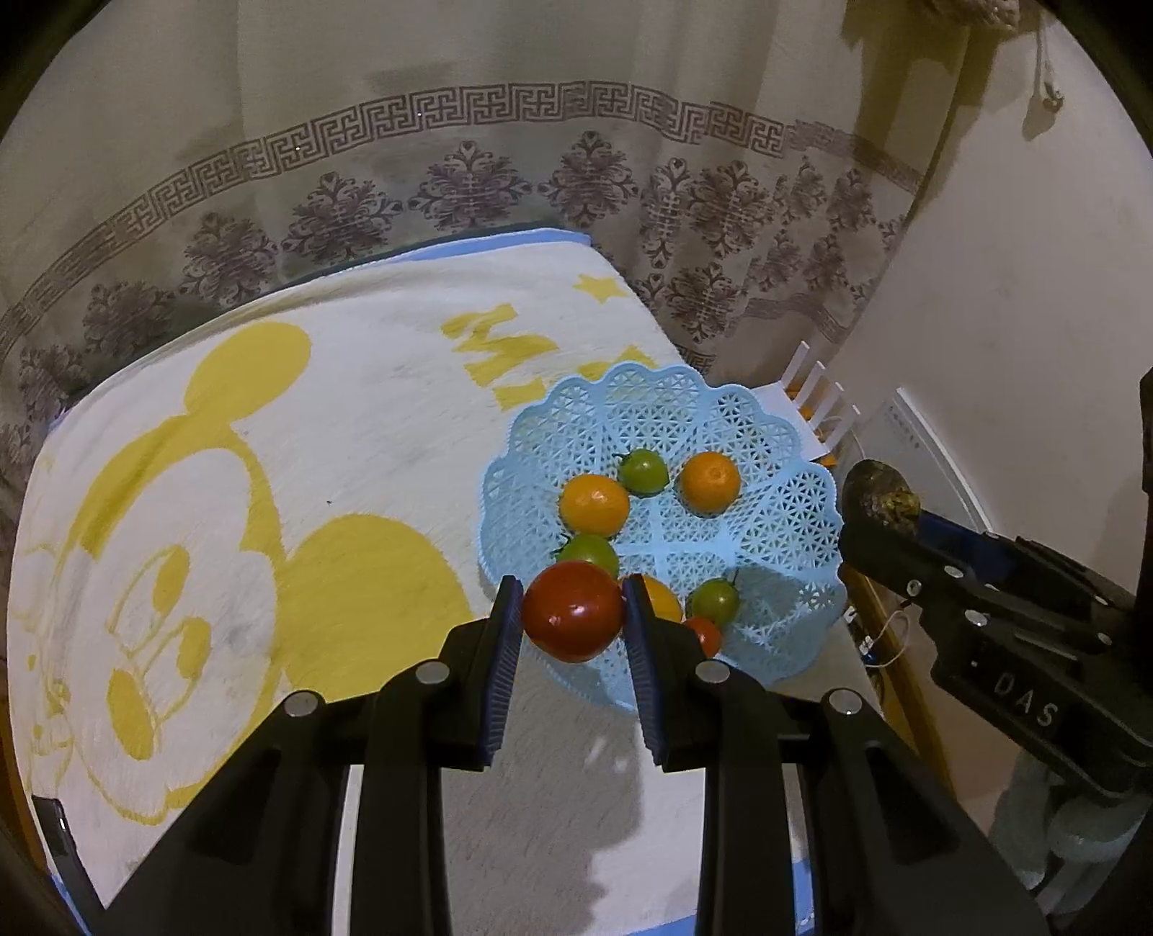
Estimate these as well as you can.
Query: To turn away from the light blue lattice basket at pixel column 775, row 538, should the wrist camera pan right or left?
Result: left
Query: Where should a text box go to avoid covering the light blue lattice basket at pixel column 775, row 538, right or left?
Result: left
